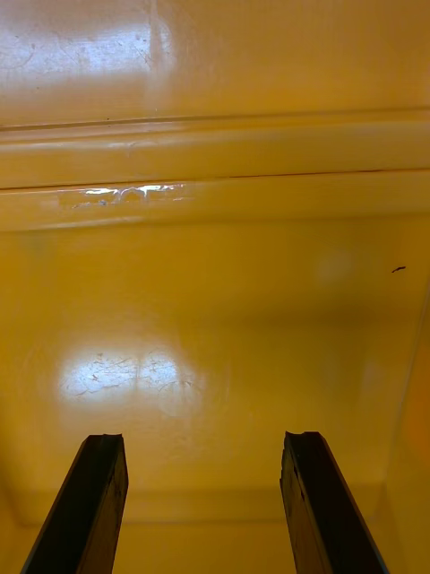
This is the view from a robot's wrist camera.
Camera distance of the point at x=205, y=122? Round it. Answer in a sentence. The depth is 7 in.
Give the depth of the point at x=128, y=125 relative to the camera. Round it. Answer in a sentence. The depth is 7 in.
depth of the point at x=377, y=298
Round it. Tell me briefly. 8 in or so.
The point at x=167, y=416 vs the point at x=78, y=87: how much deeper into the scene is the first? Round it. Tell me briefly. By about 3 in.
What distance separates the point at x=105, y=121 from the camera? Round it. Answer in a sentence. It's roughly 7 in from the lens.
